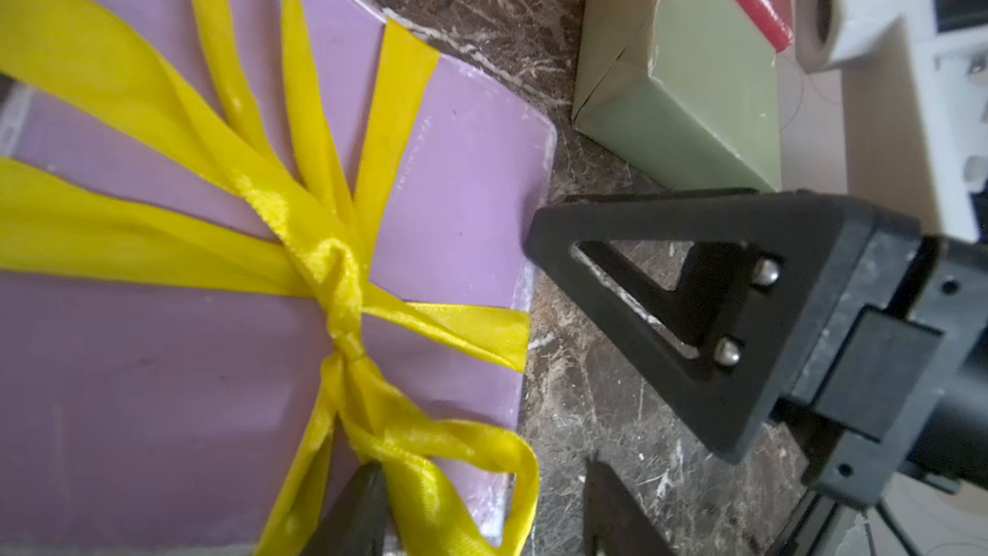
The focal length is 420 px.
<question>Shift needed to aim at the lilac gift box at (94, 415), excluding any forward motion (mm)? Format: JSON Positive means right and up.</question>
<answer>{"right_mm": -67, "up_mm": 31}</answer>
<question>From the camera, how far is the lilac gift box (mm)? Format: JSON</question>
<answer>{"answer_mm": 73}</answer>
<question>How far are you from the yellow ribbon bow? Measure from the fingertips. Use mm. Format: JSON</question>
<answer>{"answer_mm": 100}</answer>
